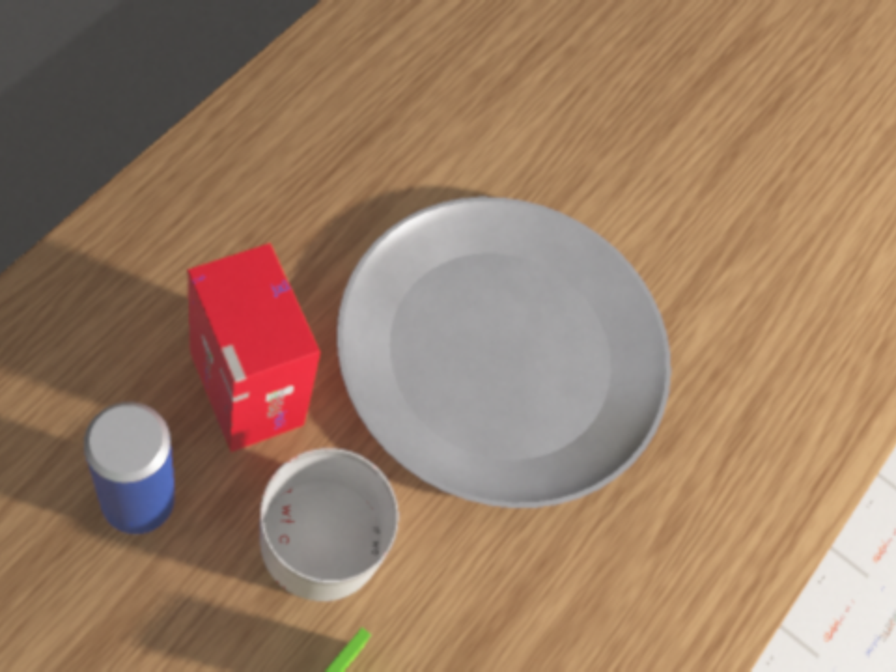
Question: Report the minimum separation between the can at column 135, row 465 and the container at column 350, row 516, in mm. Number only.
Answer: 64

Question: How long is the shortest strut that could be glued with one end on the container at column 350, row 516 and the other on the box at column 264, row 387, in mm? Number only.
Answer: 40

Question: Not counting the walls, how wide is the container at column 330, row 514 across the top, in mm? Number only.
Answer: 92

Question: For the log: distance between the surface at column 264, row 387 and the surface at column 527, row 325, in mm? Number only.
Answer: 263

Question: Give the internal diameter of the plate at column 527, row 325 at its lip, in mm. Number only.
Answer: 260

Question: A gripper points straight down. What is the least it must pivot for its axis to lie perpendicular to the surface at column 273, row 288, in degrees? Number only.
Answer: 0

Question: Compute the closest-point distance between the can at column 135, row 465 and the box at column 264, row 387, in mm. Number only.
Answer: 50

